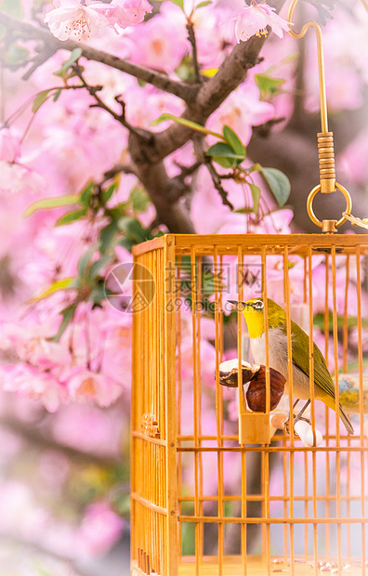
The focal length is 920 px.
farther from camera: the birdcage bar seen at (219, 405) than the green leaf seen at (185, 124)? Answer yes or no. no
I need to know if the metal ring seen at (311, 209) is closer than 0.4 m to the camera. Answer yes or no. no
Is the bird seen at (296, 354) located more distant from the camera compared to the pink blossom seen at (98, 529)? Answer yes or no. no
